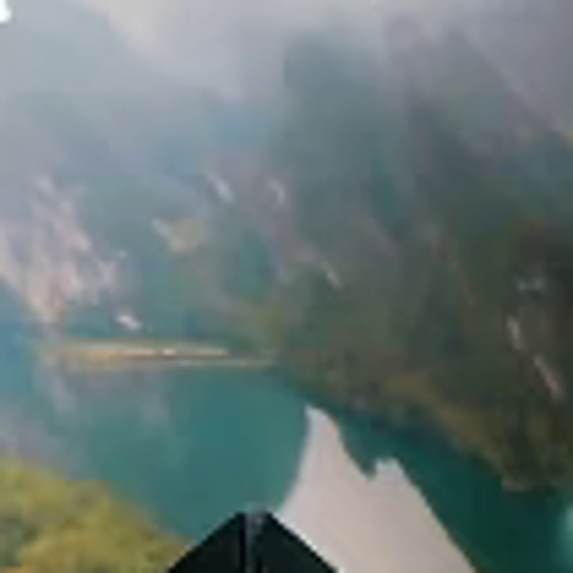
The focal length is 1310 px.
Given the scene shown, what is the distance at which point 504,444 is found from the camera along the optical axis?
77.7cm

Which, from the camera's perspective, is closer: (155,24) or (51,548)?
(51,548)

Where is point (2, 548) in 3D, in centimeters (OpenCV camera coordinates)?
(-13.5, 12.4, 61.3)

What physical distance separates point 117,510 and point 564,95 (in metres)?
0.516

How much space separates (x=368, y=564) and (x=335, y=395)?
104 millimetres

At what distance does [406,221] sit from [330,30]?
0.539 feet

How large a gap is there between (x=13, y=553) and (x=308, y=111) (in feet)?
1.256

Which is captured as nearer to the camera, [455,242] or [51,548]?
[51,548]

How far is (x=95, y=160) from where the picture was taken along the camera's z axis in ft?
2.548

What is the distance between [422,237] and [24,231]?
10.34 inches

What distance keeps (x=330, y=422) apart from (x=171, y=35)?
29.0 cm

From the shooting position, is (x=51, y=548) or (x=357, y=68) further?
(x=357, y=68)

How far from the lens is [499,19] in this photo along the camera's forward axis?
1.013 meters

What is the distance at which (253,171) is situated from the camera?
0.822 meters

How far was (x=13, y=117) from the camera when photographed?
77.1 cm

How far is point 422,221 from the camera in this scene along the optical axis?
85.7 cm

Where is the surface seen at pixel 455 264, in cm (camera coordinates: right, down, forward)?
(10.8, -1.4, 84.6)

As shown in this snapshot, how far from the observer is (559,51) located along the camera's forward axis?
1020 millimetres

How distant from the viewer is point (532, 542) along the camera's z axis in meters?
0.743

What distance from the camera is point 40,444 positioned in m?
0.653

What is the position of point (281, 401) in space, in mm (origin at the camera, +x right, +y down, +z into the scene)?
(-3, 64, 729)
